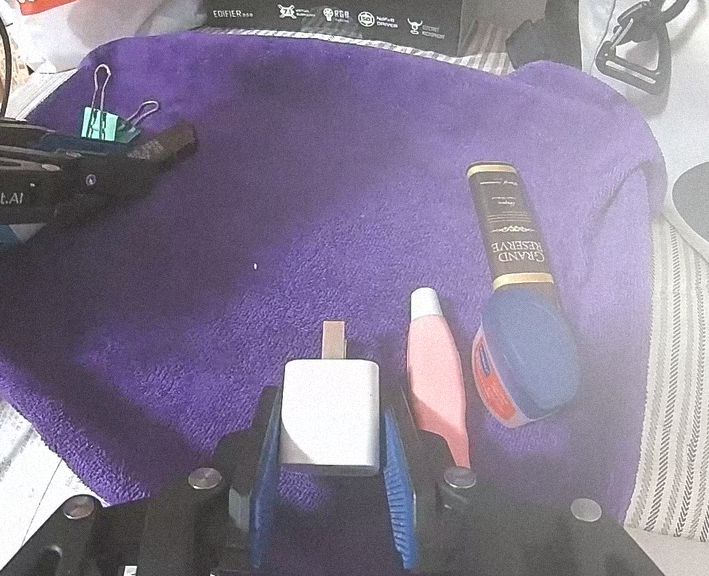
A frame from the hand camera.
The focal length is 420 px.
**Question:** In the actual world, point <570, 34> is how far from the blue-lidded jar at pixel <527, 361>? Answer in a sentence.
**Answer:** The distance from point <570, 34> to the blue-lidded jar at pixel <527, 361> is 25.3 cm.

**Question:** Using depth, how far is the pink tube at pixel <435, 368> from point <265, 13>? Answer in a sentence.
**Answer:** The segment joining the pink tube at pixel <435, 368> and point <265, 13> has a length of 29.0 cm.

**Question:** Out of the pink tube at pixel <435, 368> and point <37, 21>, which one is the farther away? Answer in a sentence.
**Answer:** When the pink tube at pixel <435, 368> and point <37, 21> are compared by camera distance, the farther is point <37, 21>.

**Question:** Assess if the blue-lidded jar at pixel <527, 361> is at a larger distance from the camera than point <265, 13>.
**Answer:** No

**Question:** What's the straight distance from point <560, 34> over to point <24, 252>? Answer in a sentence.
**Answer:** distance from point <560, 34> to point <24, 252> is roughly 35.5 cm

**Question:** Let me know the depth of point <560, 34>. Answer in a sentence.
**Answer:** The camera sees point <560, 34> at a depth of 22.4 cm.

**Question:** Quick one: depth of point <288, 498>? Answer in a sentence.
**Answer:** Point <288, 498> appears at a camera distance of 11.2 cm.

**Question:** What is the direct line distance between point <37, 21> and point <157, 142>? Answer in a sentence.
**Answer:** The actual distance between point <37, 21> and point <157, 142> is close to 23.1 cm.

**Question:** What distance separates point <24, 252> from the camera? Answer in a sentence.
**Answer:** In this image, the depth of point <24, 252> is roughly 16.5 cm.

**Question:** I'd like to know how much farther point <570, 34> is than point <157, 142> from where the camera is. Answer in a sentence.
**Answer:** In this image, point <570, 34> is behind point <157, 142> by roughly 3.7 cm.

